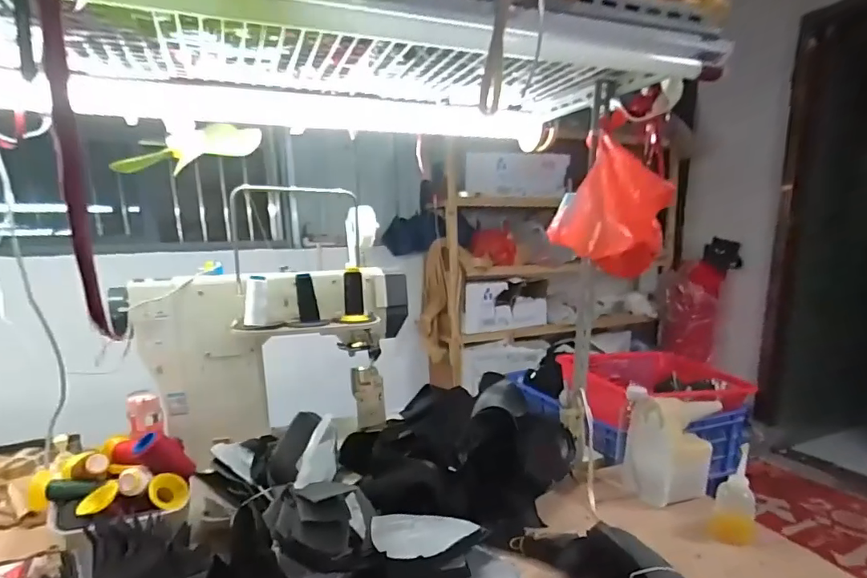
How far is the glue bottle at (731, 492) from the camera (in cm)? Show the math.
Endpoints: (743, 444), (737, 546)
Real span ≈ 17.3 cm
Apparent span = √((743 - 737)² + (546 - 444)²) = 102 px
Focal length ≈ 510 px
Distance from the camera = focal length · real span / apparent span = 510 · 17.3 / 102 = 86.5 cm
